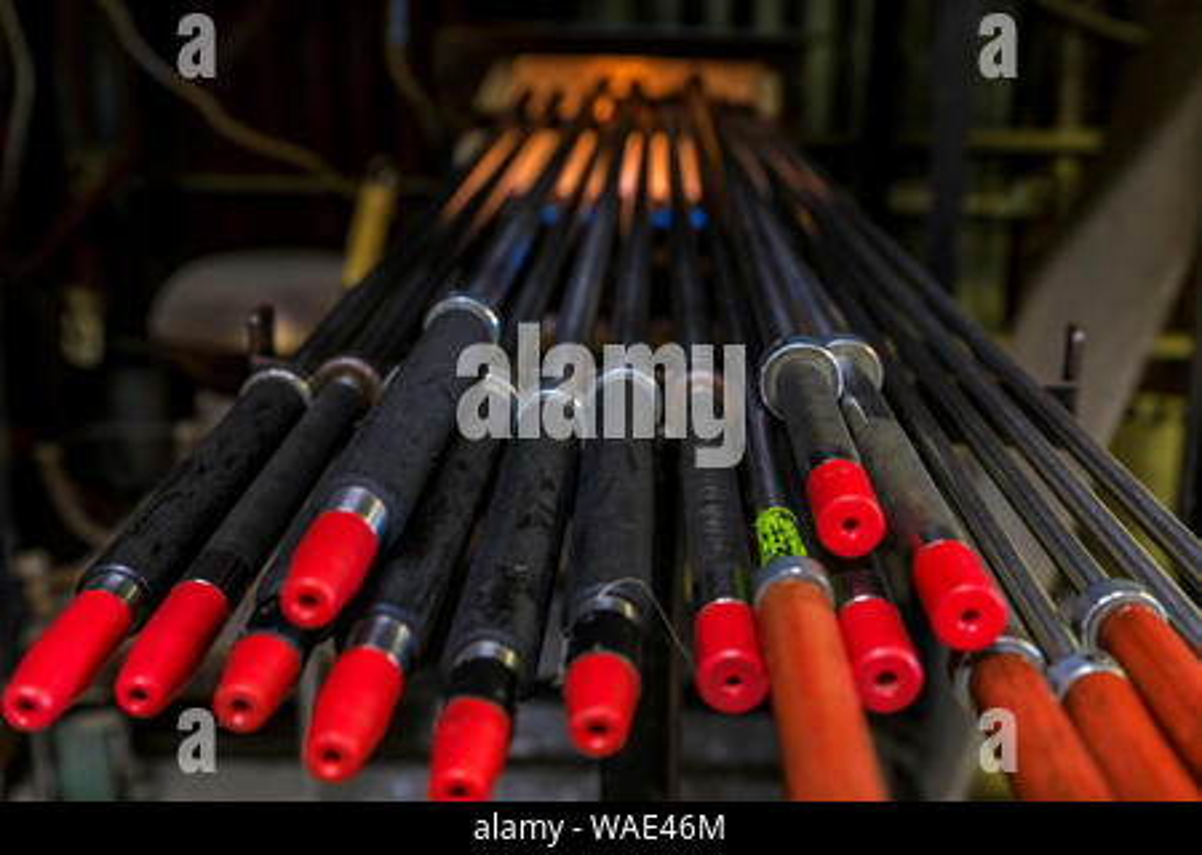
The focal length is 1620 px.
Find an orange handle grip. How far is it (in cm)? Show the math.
Location: (816, 698)
Endpoints: (783, 581), (842, 800)
Size in pixels = √((842 − 783)² + (800 − 581)²) = 227 px
True size ≈ 8.0 cm
Distance from the camera = focal length × true size ÷ size in pixels = 1620 × 8.0 ÷ 227 = 57.1 cm
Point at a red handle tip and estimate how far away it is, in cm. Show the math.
Location: (351, 714)
Endpoints: (321, 778), (377, 650)
Size in pixels = √((377 − 321)² + (778 − 650)²) = 140 px
True size ≈ 5.2 cm
Distance from the camera = focal length × true size ÷ size in pixels = 1620 × 5.2 ÷ 140 = 60.2 cm
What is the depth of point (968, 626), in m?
0.62
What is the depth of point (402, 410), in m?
0.72
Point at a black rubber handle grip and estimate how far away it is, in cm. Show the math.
Location: (519, 554)
Endpoints: (450, 669), (548, 439)
Size in pixels = √((548 − 450)² + (669 − 439)²) = 250 px
True size ≈ 10.4 cm
Distance from the camera = focal length × true size ÷ size in pixels = 1620 × 10.4 ÷ 250 = 67.4 cm
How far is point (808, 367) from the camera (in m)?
0.77
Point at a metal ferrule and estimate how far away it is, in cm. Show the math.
Location: (1107, 605)
Endpoints: (1075, 618), (1147, 591)
Size in pixels = √((1147 − 1075)² + (618 − 591)²) = 77 px
True size ≈ 3.2 cm
Distance from the camera = focal length × true size ÷ size in pixels = 1620 × 3.2 ÷ 77 = 67.3 cm
